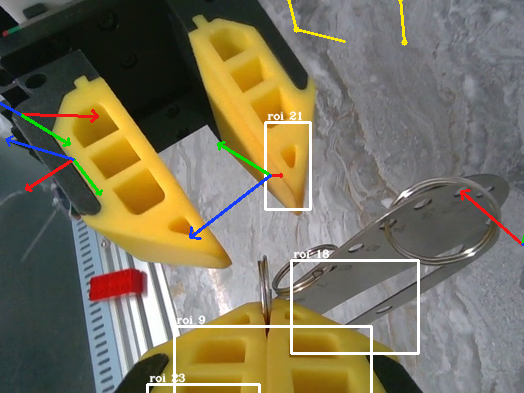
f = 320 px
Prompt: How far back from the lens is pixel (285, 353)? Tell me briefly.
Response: About 64 mm from the camera.

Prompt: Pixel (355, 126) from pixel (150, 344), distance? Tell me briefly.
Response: About 378 mm, straight-line.

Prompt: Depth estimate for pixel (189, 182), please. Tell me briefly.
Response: Estimated at 459 mm.

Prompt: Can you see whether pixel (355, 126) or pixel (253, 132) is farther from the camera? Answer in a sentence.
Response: The farther one is pixel (355, 126).

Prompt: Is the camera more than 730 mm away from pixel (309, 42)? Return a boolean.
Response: false

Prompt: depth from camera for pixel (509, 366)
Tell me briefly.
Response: About 288 mm.

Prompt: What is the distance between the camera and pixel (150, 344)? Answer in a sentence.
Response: Its depth is about 394 mm.

